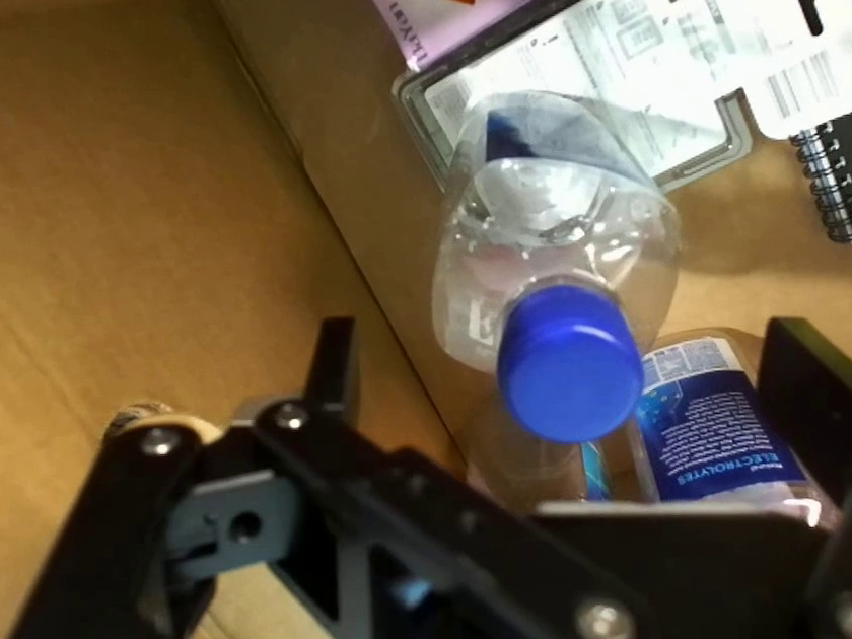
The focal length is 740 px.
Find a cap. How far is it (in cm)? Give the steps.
Position in the image: (567, 351)
Edge pixels: (570, 285), (570, 441)
Size in the image = 441 - 285 = 156 px
Actual size ≈ 3.4 cm
Depth = focal length · actual size / size in the image = 740 · 3.4 / 156 = 16.1 cm
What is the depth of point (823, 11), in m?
0.277
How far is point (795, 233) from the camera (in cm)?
34.4
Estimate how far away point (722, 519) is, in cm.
9.6
